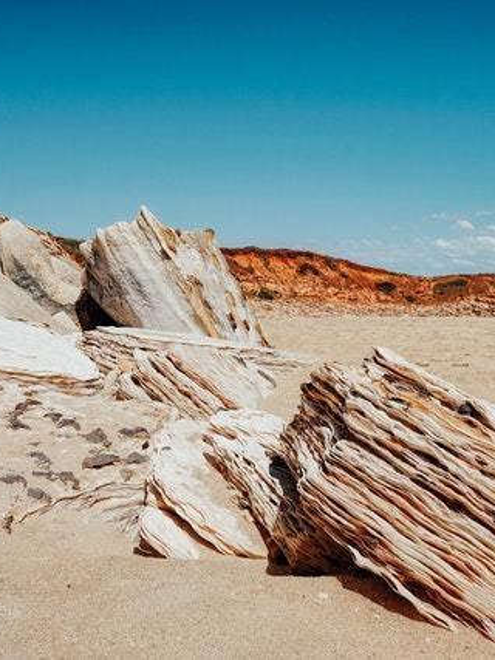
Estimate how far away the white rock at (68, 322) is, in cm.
770.9
